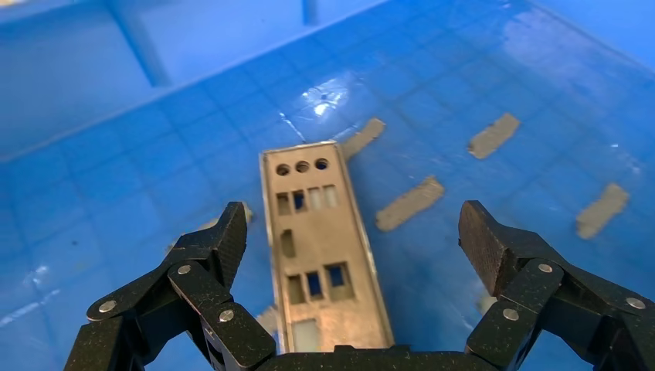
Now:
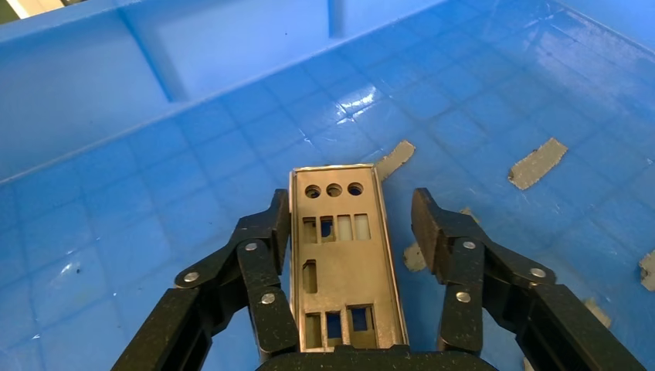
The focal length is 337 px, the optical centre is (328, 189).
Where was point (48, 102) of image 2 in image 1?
[36, 86]
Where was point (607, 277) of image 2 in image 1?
[550, 230]
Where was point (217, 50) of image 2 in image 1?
[197, 37]
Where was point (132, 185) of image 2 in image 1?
[121, 165]
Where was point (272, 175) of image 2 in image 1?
[253, 152]
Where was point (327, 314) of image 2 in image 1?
[307, 274]
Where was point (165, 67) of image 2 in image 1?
[149, 53]
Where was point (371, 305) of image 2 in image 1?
[345, 263]
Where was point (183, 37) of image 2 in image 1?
[165, 24]
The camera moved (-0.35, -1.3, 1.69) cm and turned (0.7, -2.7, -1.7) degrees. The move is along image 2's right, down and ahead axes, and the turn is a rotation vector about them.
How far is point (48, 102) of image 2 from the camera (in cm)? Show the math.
Same point in image 1: (36, 86)
Lens distortion: small
Corrected for the turn = (36, 86) rotated by (-0.7, 2.7, 1.7) degrees = (67, 86)
Disparity in x = 67 − 48 = 19 px
Pixels from centre = 67 − 328 = -261 px
Depth = (focal length × move right − pixels from centre × move ahead) / disparity = (337 × (-0.35) − (-261) × 1.69) / 19 = (-117.95 − (-441.09)) / 19 = 323.14 / 19 = 17.0 cm
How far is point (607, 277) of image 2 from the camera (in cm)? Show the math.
Same point in image 1: (550, 230)
Lens distortion: small
Corrected for the turn = (550, 230) rotated by (-0.7, 2.7, 1.7) degrees = (572, 243)
Disparity in x = 572 − 607 = -35 px
Pixels from centre = 572 − 328 = 244 px
Depth = (focal length × move right − pixels from centre × move ahead) / disparity = (337 × (-0.35) − 244 × 1.69) / (-35) = (-117.95 − 412.36) / (-35) = -530.31 / (-35) = 15.2 cm
